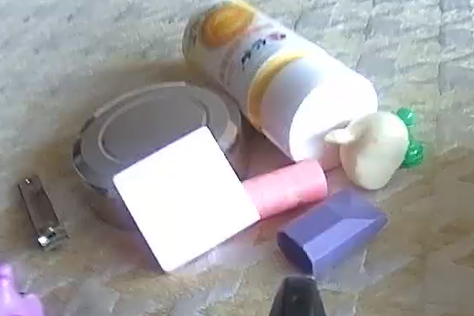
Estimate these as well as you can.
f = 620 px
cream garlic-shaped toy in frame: Y
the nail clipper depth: 25.5 cm
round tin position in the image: (153, 139)
